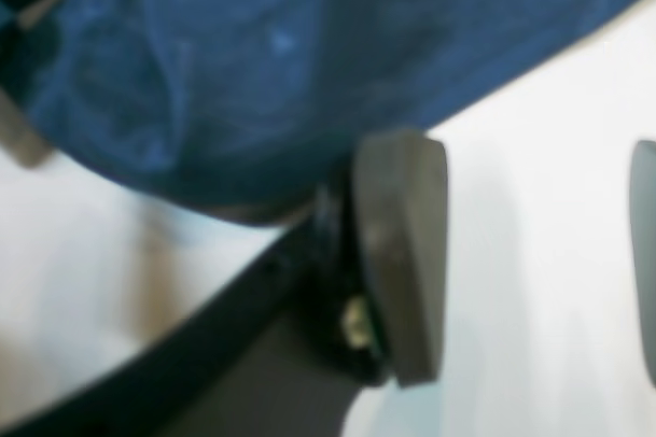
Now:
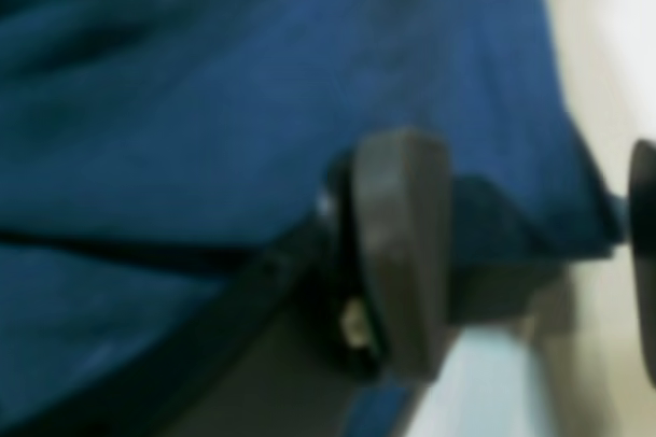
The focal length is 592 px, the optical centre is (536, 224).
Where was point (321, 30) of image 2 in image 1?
[165, 163]
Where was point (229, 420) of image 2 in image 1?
on the gripper
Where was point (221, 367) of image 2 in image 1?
on the gripper
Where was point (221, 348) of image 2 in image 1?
on the gripper
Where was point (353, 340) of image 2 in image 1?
on the gripper
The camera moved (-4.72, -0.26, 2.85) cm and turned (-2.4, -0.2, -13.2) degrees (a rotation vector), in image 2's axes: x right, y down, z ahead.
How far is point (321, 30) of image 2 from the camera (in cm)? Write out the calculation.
Same point in image 1: (165, 163)
Lens distortion: small
Corrected for the turn = (165, 163) rotated by (2.4, 0.2, 13.2) degrees = (192, 55)
Disparity in x = 192 − 321 = -129 px
Pixels from centre = 192 − 536 = -344 px
Depth = (focal length × move right − pixels from centre × move ahead) / disparity = (592 × (-4.72) − (-344) × 2.85) / (-129) = (-2794.24 − (-980.4)) / (-129) = -1813.84 / (-129) = 14.1 cm
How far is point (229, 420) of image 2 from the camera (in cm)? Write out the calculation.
Same point in image 1: it moves with the camera, so can't triangulate
Estimated depth ≈ 6.4 cm
